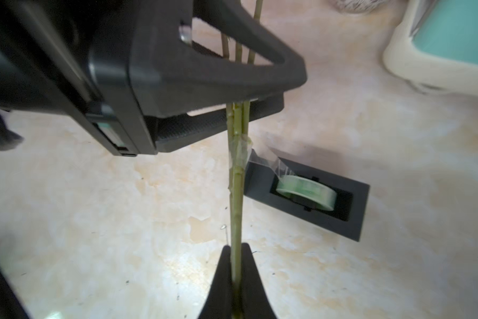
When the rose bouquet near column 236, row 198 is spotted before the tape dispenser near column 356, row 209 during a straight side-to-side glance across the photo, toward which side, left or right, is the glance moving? Right.
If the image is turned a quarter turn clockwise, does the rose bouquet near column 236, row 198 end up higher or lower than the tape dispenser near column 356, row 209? Higher.
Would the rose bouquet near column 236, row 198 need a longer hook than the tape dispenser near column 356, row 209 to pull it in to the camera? No.
